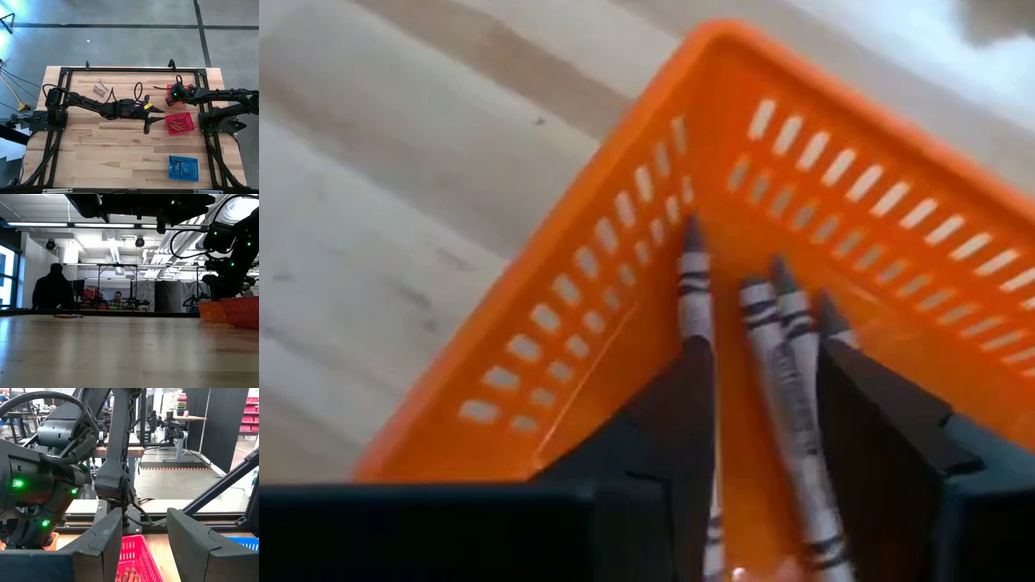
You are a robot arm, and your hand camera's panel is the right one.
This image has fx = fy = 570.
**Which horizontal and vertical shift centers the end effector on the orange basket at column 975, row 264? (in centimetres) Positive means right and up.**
[4.9, 0.8]

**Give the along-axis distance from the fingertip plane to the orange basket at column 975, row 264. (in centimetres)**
3.0

